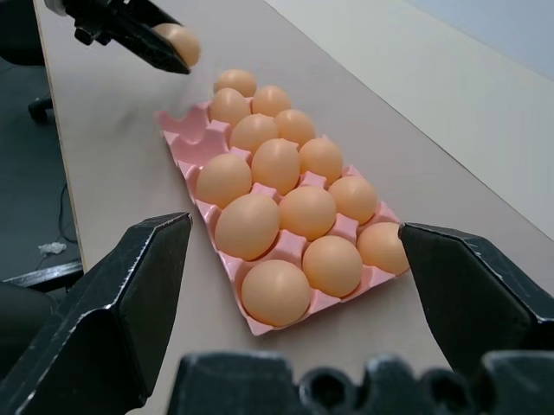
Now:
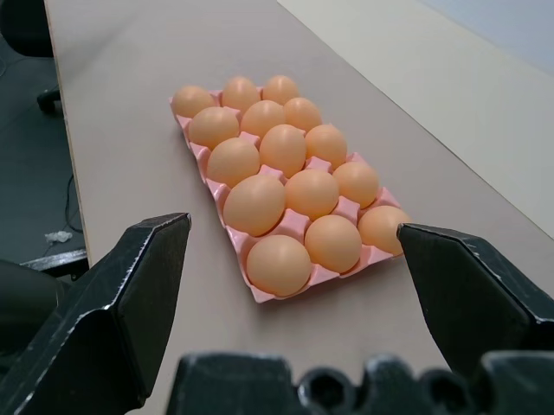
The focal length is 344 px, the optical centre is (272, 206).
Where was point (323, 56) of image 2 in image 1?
[315, 61]
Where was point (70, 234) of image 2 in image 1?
[64, 245]
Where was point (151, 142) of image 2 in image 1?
[139, 158]
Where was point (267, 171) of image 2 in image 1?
[259, 190]
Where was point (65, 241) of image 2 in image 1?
[59, 253]
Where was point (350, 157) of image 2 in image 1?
[345, 171]
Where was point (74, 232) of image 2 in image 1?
[68, 243]
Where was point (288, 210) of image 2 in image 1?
[284, 231]
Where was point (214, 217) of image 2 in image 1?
[205, 240]
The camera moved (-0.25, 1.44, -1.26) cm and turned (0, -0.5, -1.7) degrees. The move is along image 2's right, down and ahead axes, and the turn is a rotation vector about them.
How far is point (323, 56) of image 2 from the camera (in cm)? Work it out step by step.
Match in image 1: (315, 61)
Lens distortion: small
Corrected for the turn = (315, 61) rotated by (0, 0.5, 1.7) degrees = (322, 62)
Disparity in y = 62 - 56 = 6 px, too small to triangulate
Estimated depth ≈ 52.0 cm
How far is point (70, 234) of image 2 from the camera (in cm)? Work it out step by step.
Match in image 1: (64, 245)
Lens distortion: small
Corrected for the turn = (64, 245) rotated by (0, 0.5, 1.7) degrees = (67, 239)
Disparity in y = 239 - 234 = 5 px, too small to triangulate
Estimated depth ≈ 106.5 cm
